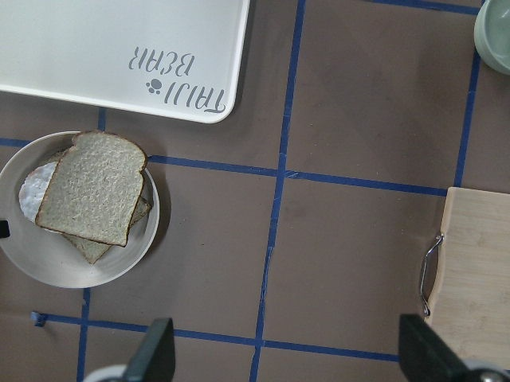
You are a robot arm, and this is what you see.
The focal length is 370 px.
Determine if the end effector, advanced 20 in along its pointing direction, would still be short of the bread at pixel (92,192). No
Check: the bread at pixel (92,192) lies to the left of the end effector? Yes
